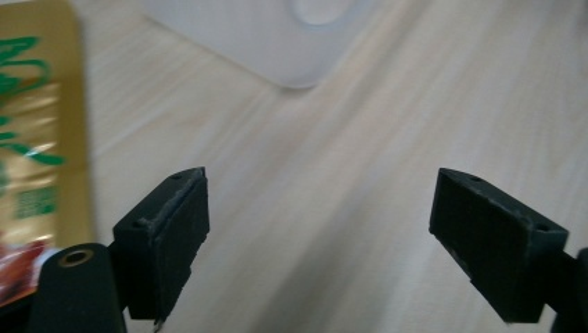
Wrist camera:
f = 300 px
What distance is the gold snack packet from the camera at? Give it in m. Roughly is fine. ~0.13 metres.
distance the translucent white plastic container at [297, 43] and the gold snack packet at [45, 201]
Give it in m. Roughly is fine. ~0.16 metres.
